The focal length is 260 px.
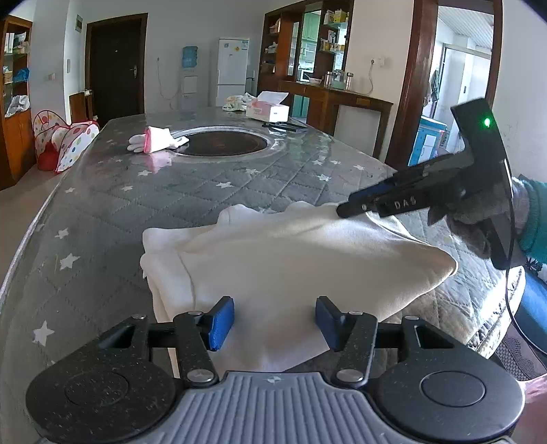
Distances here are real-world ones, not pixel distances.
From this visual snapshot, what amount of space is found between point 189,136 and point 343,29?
10.168 ft

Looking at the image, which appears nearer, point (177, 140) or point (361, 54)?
point (177, 140)

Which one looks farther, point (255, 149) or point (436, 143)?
point (436, 143)

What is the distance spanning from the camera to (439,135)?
270.7 centimetres

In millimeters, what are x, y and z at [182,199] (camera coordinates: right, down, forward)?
(-120, -31, 322)

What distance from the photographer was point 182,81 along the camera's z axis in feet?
12.052

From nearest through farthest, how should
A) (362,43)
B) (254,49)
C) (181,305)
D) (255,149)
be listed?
(181,305) → (255,149) → (362,43) → (254,49)

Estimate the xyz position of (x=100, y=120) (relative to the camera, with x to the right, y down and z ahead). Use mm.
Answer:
(-2981, -1814, 3418)

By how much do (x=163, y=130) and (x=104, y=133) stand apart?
36.6cm

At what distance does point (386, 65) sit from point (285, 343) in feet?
8.588

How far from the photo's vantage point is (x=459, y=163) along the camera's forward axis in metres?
0.189

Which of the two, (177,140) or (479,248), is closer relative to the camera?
(479,248)

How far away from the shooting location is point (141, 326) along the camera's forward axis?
0.259ft

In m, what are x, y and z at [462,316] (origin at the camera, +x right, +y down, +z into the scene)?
(0.188, 0.090, 0.189)

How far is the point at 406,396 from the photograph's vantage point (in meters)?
0.044

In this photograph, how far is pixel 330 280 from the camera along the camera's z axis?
188 mm

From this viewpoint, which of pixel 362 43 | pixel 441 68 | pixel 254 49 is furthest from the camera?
pixel 254 49

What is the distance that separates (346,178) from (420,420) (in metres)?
0.437

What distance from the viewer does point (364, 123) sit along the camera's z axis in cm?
240.4

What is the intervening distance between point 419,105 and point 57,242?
8.643 ft

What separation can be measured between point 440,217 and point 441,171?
0.153ft

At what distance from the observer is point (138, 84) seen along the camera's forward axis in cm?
344.3

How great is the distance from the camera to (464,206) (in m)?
0.186
